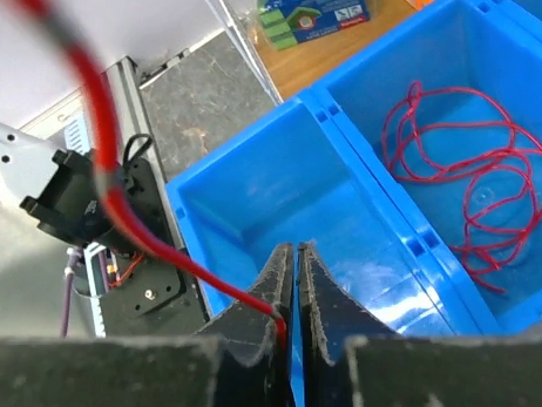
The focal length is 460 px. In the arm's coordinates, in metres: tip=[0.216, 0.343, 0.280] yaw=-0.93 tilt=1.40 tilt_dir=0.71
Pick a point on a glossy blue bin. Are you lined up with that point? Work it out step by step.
Glossy blue bin: pixel (460, 41)
Where the gripper would land if it went straight down: (411, 371)
Gap right in the image: about 0.087 m
Gap up in the image: about 0.257 m
Image right, in the arm's axes = (cos(yaw), sin(yaw)) = (cos(-0.93), sin(-0.93)) = (0.598, -0.802)
Image up, in the arm's axes = (-sin(yaw), cos(yaw)) = (0.802, 0.598)
Move = gap right * image right + gap up * image up = 0.087 * (0.598, -0.802) + 0.257 * (0.802, 0.598) = (0.258, 0.084) m
New position = tip + move = (0.216, 0.343) + (0.258, 0.084) = (0.474, 0.427) m
Length of the move = sqrt(0.258^2 + 0.084^2) = 0.271 m
Lined up (within 0.02 m)? 0.271 >= 0.02, so no
